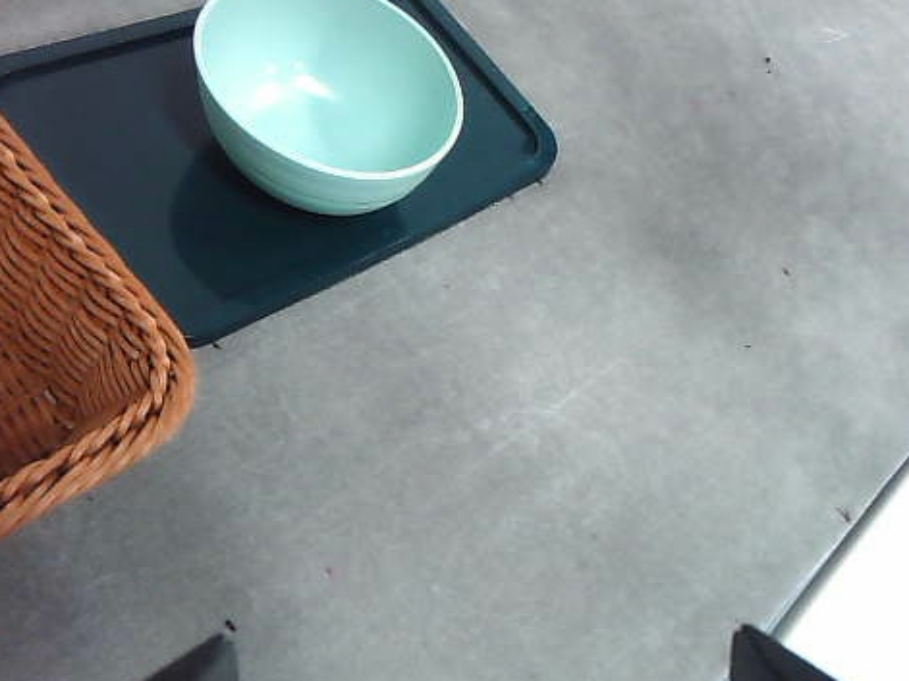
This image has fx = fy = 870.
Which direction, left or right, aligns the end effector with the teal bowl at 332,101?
Going by the photo, left.

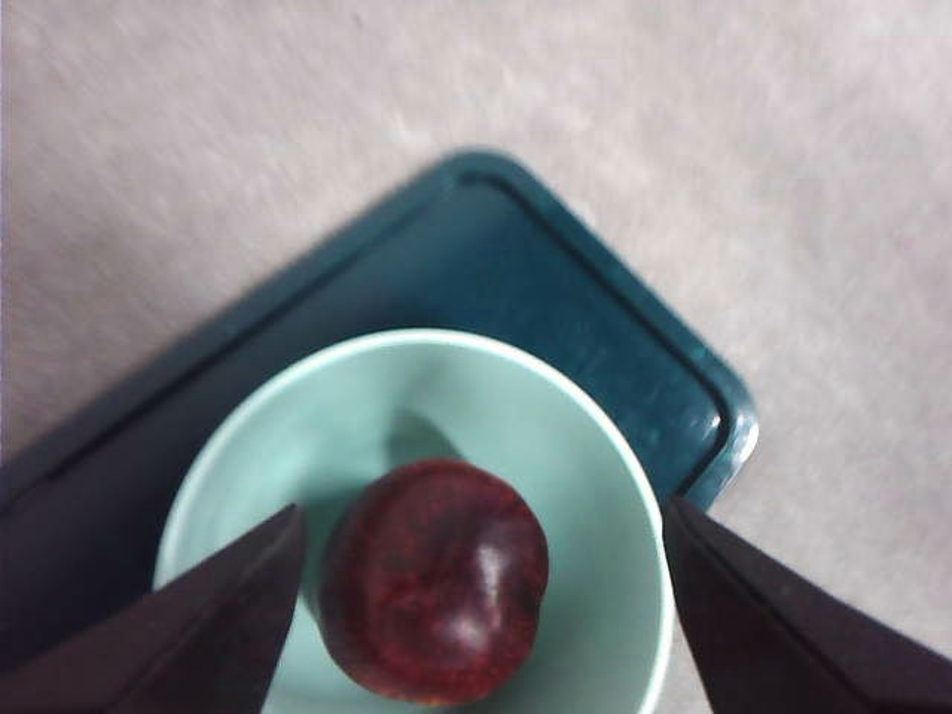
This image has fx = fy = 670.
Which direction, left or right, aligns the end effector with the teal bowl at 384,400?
Going by the photo, left.

